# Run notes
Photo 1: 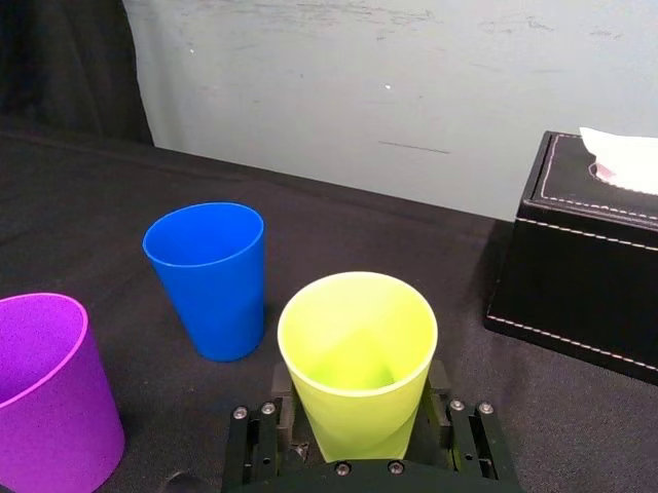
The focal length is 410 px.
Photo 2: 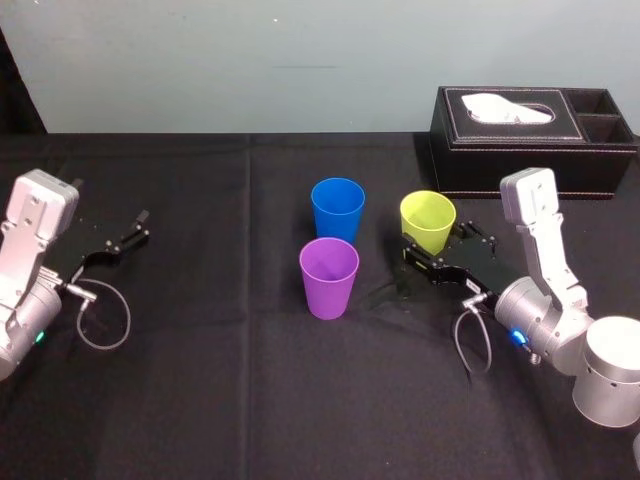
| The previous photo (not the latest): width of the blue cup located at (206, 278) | 5.4cm |
